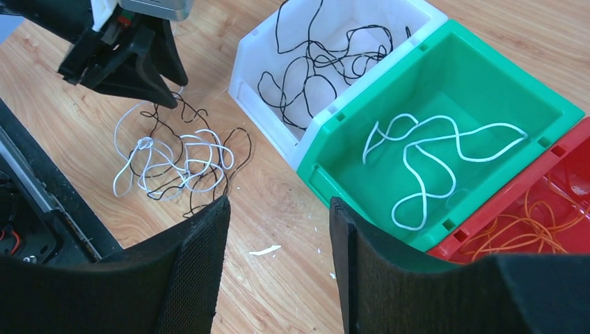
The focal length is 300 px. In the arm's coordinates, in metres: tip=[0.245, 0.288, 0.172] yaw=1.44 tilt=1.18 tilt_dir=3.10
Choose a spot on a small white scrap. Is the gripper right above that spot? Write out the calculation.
Small white scrap: pixel (273, 247)
Where the gripper would land: (318, 232)
Offset right in the picture ≈ -0.046 m
Offset up in the picture ≈ -0.014 m
Picture right, in the arm's axes = (cos(yaw), sin(yaw)) = (cos(1.44), sin(1.44)) = (0.130, 0.991)
Picture up, in the arm's axes = (-sin(yaw), cos(yaw)) = (-0.991, 0.130)
Move = offset right × picture right + offset up × picture up = -0.046 × (0.130, 0.991) + (-0.014) × (-0.991, 0.130) = (0.008, -0.047) m
New position = tip + move = (0.245, 0.288) + (0.008, -0.047) = (0.253, 0.241) m
Length of the move = √(0.008² + (-0.047)²) = 0.048 m
Lined up (within 0.02 m)? 0.048 ≥ 0.02, so no
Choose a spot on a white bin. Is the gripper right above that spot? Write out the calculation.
White bin: pixel (345, 14)
Where the gripper would land: (318, 232)
Offset right in the picture ≈ 0.039 m
Offset up in the picture ≈ 0.239 m
Picture right, in the arm's axes = (cos(yaw), sin(yaw)) = (cos(1.44), sin(1.44)) = (0.130, 0.991)
Picture up, in the arm's axes = (-sin(yaw), cos(yaw)) = (-0.991, 0.130)
Move = offset right × picture right + offset up × picture up = 0.039 × (0.130, 0.991) + 0.239 × (-0.991, 0.130) = (-0.232, 0.070) m
New position = tip + move = (0.245, 0.288) + (-0.232, 0.070) = (0.013, 0.358) m
Length of the move = √((-0.232)² + 0.070²) = 0.242 m
Lined up (within 0.02 m)? 0.242 ≥ 0.02, so no
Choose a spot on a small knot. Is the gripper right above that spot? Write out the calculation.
Small knot: pixel (146, 142)
Where the gripper would land: (318, 232)
Offset right in the picture ≈ -0.212 m
Offset up in the picture ≈ 0.112 m
Picture right, in the arm's axes = (cos(yaw), sin(yaw)) = (cos(1.44), sin(1.44)) = (0.130, 0.991)
Picture up, in the arm's axes = (-sin(yaw), cos(yaw)) = (-0.991, 0.130)
Move = offset right × picture right + offset up × picture up = -0.212 × (0.130, 0.991) + 0.112 × (-0.991, 0.130) = (-0.139, -0.196) m
New position = tip + move = (0.245, 0.288) + (-0.139, -0.196) = (0.106, 0.092) m
Length of the move = √((-0.139)² + (-0.196)²) = 0.240 m
Lined up (within 0.02 m)? 0.240 ≥ 0.02, so no
